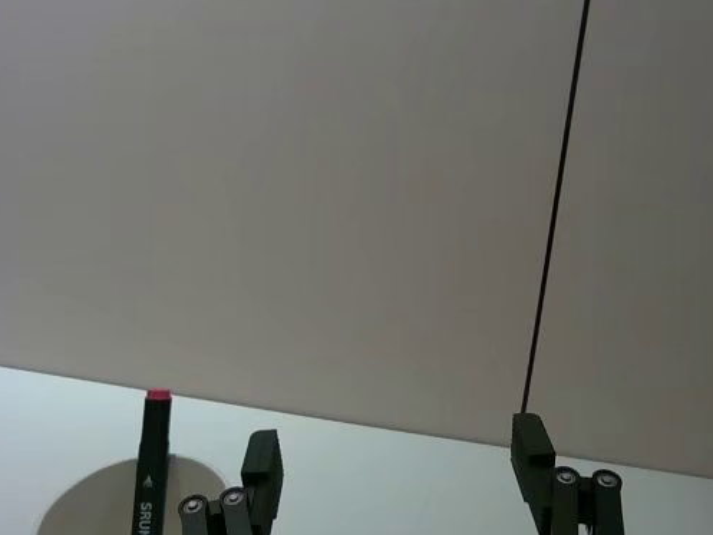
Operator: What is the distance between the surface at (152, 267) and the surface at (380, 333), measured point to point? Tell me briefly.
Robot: They're about 23.0 centimeters apart.
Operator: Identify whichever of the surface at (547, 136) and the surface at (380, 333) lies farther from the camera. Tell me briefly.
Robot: Looks like the surface at (380, 333).
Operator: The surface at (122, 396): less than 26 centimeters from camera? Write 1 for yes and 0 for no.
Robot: 0
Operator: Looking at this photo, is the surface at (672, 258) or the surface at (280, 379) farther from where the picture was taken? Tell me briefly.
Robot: Looks like the surface at (280, 379).
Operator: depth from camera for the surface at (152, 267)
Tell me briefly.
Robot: It's 55.5 centimeters away.
